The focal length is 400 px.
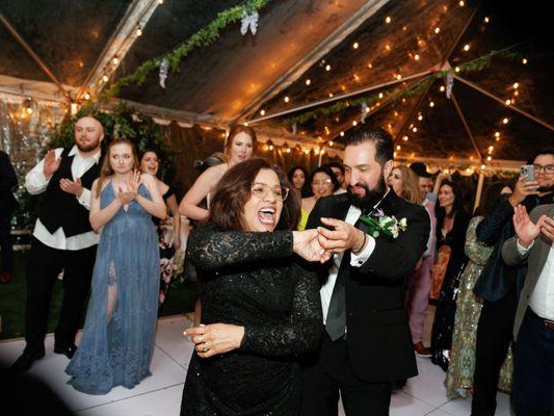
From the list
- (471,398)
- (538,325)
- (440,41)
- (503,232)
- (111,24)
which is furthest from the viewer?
(440,41)

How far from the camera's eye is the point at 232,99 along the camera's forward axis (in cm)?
809

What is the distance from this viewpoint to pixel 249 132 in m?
3.30

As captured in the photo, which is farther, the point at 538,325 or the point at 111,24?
the point at 111,24

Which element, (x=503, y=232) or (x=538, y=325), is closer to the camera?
(x=538, y=325)

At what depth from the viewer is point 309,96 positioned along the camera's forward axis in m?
8.33

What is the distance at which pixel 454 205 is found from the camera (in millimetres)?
5559

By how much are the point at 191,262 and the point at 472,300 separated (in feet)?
9.64

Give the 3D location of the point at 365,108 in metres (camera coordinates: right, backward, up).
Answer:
(2.01, -8.96, 2.25)

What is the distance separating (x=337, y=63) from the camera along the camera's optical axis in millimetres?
7369

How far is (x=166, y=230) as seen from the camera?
17.3 ft

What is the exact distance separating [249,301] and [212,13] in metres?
5.06

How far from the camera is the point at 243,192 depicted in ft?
5.64

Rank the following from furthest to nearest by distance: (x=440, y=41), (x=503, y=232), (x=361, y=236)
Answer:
(x=440, y=41) → (x=503, y=232) → (x=361, y=236)

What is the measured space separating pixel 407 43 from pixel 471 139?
4040 millimetres

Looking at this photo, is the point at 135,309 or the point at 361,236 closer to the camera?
the point at 361,236

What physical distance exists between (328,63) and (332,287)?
6159 mm

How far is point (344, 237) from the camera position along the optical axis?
1.53 m

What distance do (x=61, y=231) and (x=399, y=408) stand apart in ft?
10.9

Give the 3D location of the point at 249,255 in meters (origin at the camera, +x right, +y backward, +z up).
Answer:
(-0.10, -1.47, -0.18)

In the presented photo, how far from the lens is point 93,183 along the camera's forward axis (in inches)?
138

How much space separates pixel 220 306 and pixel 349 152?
3.25ft

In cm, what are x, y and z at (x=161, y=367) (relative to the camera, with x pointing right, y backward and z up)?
(-109, -375, -150)
